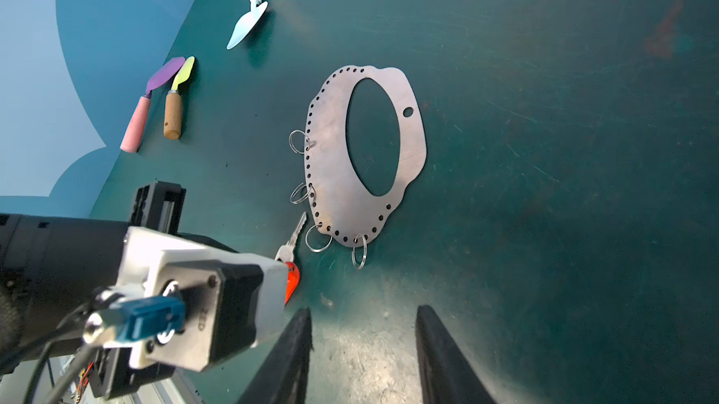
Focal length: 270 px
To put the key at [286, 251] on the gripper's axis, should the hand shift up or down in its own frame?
Down.
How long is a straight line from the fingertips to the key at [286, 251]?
168 mm.
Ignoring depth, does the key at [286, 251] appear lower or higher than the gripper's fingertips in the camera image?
Higher.
